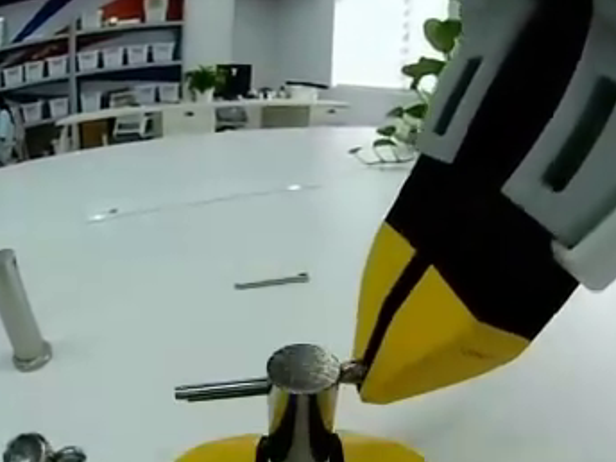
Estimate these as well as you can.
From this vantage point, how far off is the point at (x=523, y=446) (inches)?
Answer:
5.1 inches
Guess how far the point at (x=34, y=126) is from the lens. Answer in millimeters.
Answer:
3886 millimeters
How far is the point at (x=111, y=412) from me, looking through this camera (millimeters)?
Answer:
140 millimeters
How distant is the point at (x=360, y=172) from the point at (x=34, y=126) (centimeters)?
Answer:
507.8 centimeters
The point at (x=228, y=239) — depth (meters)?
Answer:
0.328 meters
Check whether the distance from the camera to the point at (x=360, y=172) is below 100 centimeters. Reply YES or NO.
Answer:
YES
